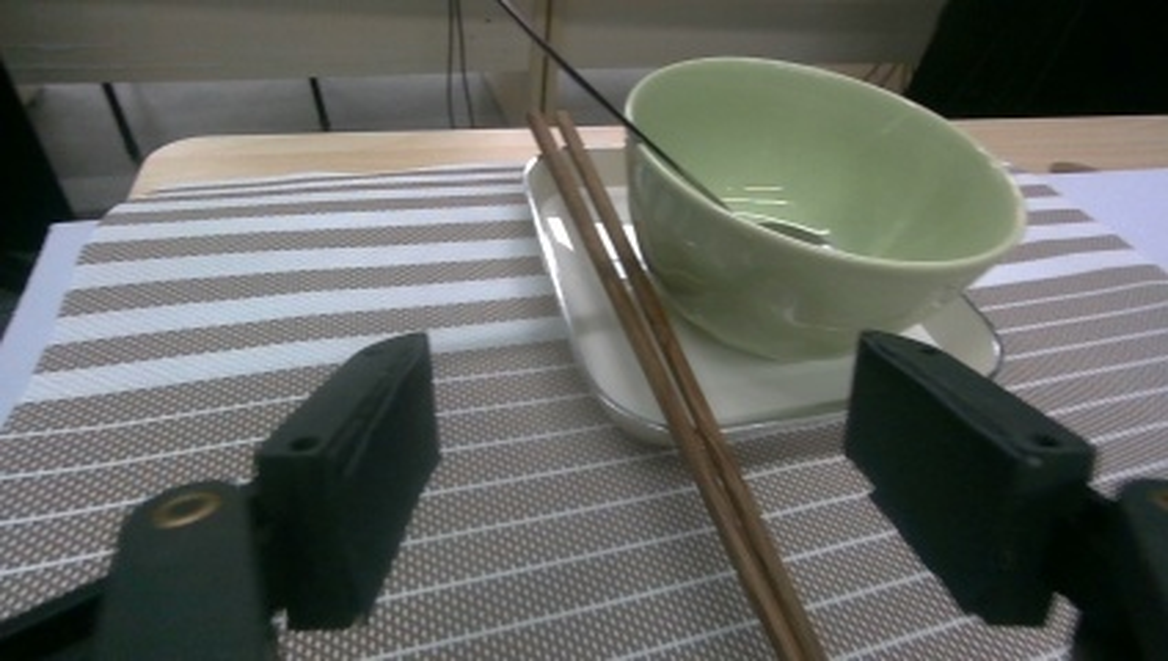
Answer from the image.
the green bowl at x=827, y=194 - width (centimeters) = 11.3
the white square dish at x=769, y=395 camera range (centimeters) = 19.3
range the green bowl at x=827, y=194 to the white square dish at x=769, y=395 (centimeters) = 9.5
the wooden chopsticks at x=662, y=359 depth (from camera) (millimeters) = 181
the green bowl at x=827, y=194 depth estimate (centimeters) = 23.8
